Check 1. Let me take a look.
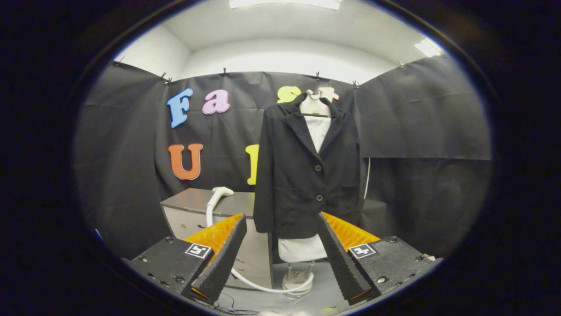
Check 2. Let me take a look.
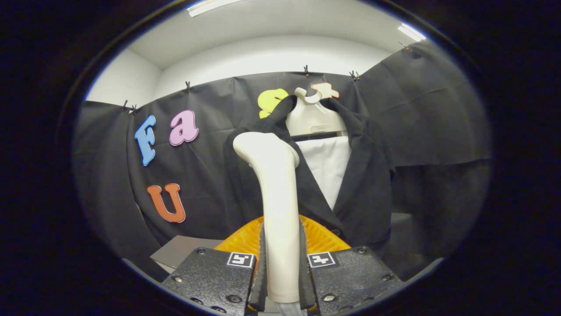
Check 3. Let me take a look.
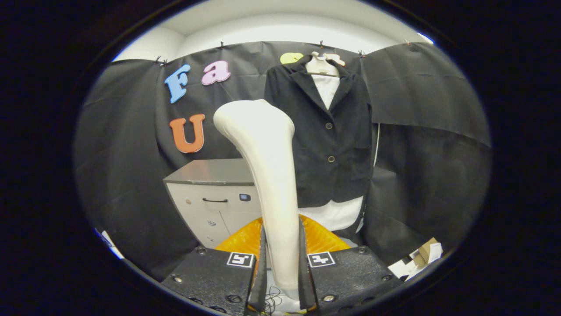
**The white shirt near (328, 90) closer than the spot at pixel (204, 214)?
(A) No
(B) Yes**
B

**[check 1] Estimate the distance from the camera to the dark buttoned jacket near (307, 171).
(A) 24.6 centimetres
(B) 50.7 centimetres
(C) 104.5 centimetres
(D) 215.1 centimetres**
B

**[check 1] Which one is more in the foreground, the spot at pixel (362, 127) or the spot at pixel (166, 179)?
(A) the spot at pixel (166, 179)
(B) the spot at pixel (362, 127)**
A

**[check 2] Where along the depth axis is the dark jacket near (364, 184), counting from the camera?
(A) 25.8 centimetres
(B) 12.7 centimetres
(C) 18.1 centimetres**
A

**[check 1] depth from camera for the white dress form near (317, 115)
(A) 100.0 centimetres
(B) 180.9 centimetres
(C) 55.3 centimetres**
C

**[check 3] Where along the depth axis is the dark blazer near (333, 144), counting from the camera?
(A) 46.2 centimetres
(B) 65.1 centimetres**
A

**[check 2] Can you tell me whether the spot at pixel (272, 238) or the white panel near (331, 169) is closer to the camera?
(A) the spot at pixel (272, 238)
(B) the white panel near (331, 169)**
A

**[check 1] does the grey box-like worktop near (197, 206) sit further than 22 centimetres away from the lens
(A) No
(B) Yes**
B

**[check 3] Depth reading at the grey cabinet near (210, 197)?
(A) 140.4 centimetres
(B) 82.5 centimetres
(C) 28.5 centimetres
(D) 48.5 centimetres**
D

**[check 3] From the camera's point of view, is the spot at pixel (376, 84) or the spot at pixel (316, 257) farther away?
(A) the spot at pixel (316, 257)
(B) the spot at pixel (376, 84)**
B

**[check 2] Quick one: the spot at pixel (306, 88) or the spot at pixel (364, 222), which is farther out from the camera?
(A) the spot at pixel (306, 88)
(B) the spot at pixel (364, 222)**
A

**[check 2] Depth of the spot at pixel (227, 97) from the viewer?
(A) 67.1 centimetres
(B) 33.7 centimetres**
A

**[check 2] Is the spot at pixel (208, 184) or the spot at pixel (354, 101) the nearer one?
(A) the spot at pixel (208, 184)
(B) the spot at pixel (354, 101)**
A

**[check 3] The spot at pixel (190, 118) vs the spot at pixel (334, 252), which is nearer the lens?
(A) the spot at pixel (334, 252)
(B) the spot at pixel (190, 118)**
A

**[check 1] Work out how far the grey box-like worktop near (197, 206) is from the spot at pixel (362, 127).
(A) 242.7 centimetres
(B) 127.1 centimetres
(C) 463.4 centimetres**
B

